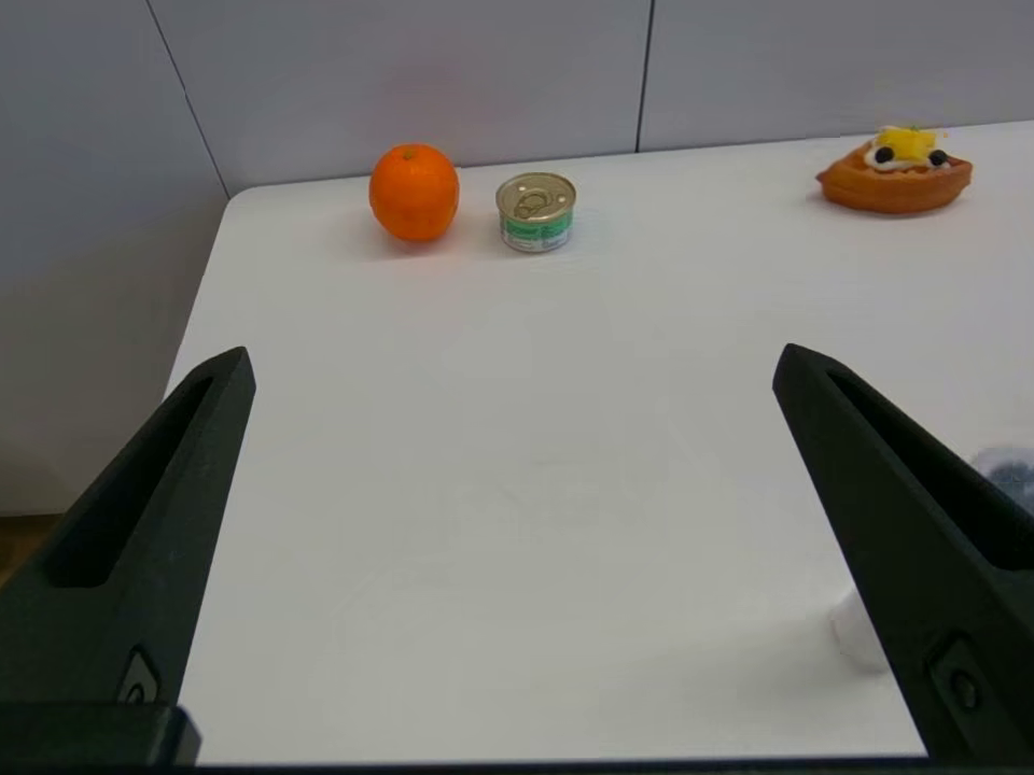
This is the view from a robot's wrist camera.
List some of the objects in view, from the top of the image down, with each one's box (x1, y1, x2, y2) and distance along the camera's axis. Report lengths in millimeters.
brown boat toy: [816, 127, 973, 214]; 550 mm
orange fruit: [369, 144, 459, 241]; 552 mm
small tin can: [495, 172, 576, 253]; 563 mm

